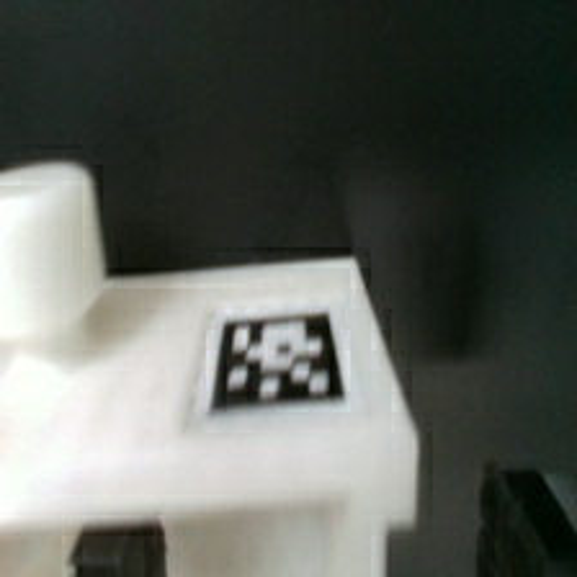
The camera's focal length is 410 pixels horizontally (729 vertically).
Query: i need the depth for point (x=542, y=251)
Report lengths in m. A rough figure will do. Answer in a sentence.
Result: Along the camera's viewing axis, point (x=542, y=251) is 0.09 meters out.
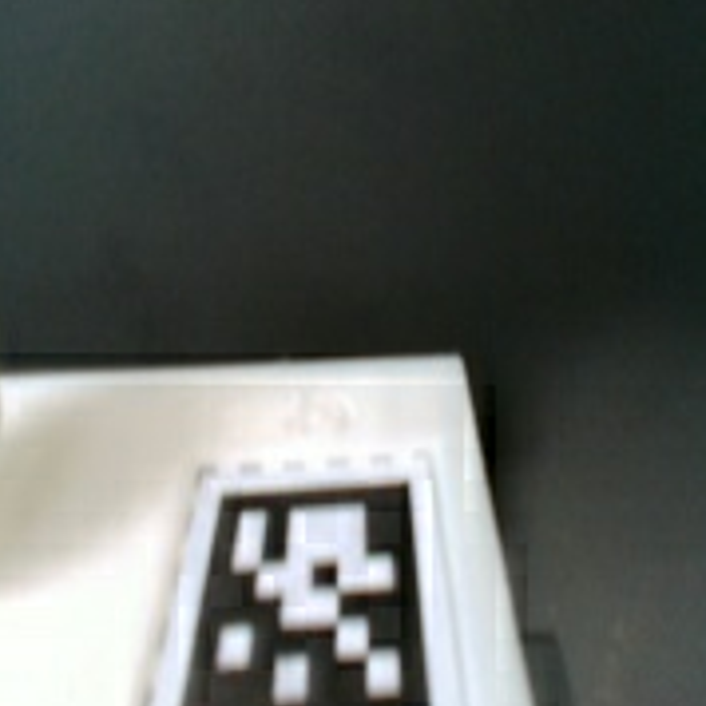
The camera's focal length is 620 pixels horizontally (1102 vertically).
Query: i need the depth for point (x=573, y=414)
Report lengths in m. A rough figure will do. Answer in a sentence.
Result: Along the camera's viewing axis, point (x=573, y=414) is 0.09 meters out.
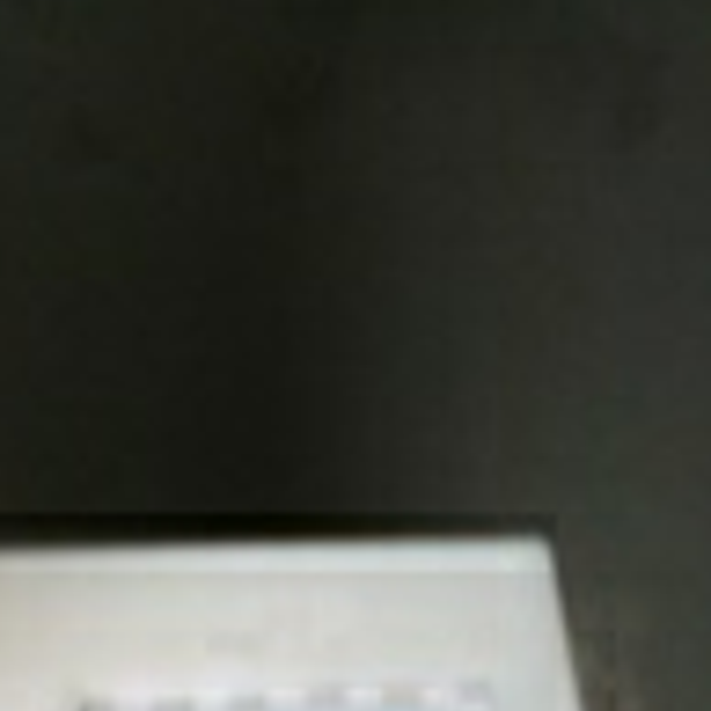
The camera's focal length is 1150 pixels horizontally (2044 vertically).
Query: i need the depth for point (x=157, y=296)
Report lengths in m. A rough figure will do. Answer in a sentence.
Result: Along the camera's viewing axis, point (x=157, y=296) is 0.13 meters out.
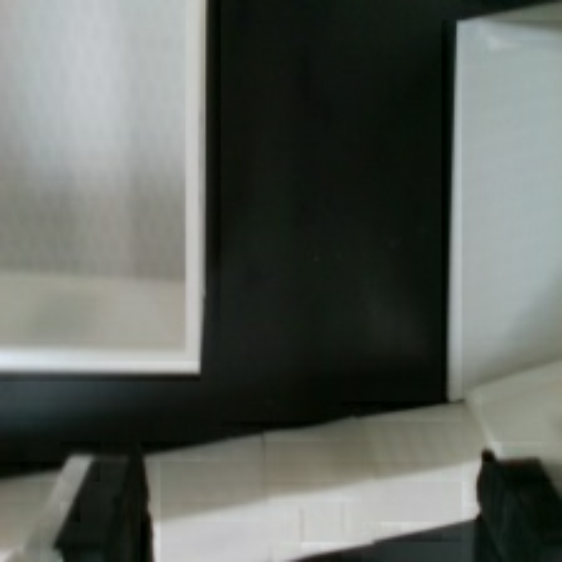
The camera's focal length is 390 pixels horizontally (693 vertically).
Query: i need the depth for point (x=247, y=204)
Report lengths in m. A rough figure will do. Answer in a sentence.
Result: Along the camera's viewing axis, point (x=247, y=204) is 0.19 meters out.
